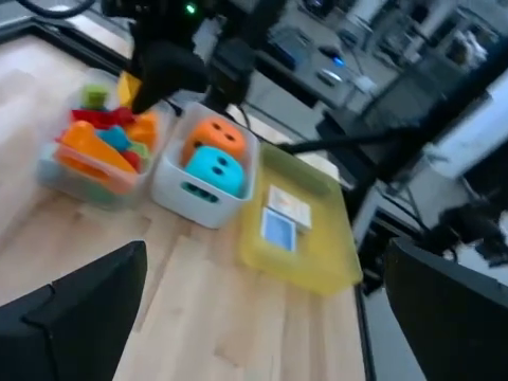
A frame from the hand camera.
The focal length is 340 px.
Q: If this photo were turned upside down, which would then appear lower in it: the small blue block at (214,167) or the yellow block at (129,83)?
A: The yellow block
Q: If I widen the canvas only on the side where the yellow block at (129,83) lies relative to the gripper, do I extend the right or left edge?
A: Left
Q: Between the claim that the small blue block at (214,167) is further left than the yellow block at (129,83) and the claim that the yellow block at (129,83) is further left than the small blue block at (214,167), which is mistaken, the first claim or the second claim?
A: The first claim
